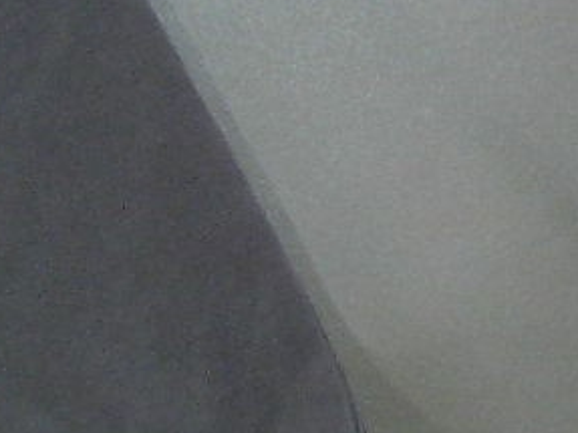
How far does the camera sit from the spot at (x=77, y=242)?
around 21.5 cm
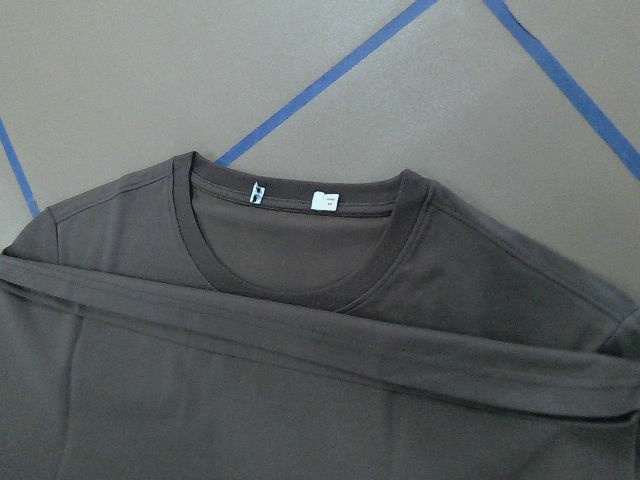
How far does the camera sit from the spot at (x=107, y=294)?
around 36.9 cm
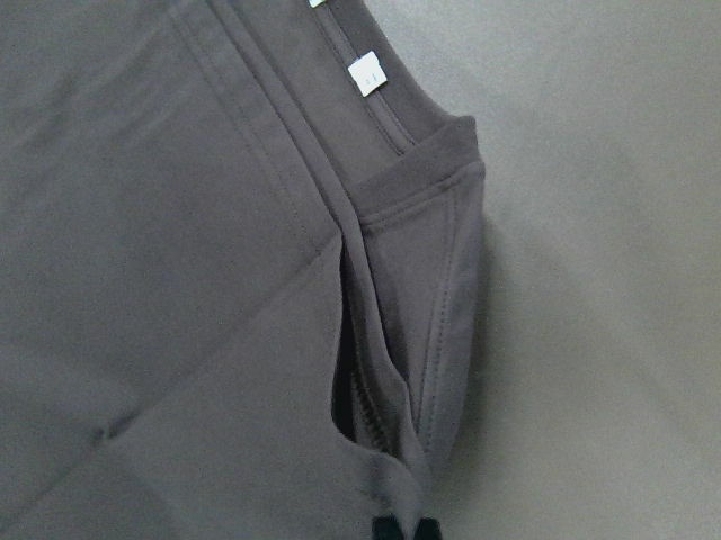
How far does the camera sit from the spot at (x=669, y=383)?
around 20.3 cm
